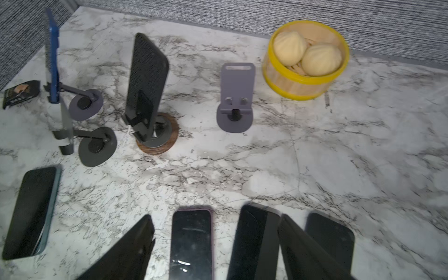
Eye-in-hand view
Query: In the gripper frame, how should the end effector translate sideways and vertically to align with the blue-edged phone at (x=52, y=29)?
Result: Shift 27.2 cm left and 11.8 cm up.
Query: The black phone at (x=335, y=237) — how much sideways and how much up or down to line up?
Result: Shift it 19.0 cm right and 16.5 cm down.
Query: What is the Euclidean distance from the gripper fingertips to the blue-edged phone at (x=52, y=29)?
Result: The gap is 37.7 cm.
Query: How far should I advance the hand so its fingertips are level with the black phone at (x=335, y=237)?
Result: The black phone at (x=335, y=237) is 9.9 cm ahead.
